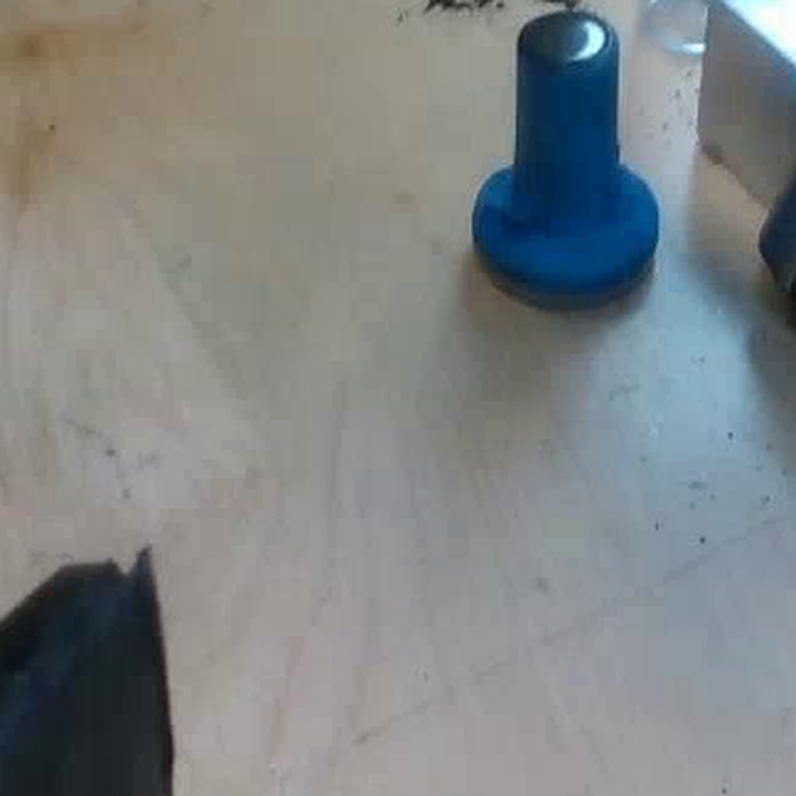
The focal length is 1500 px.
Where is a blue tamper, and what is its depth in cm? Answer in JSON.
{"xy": [561, 219], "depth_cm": 38.9}
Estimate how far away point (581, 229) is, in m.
0.39
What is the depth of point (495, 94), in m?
0.46
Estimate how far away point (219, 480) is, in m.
0.36
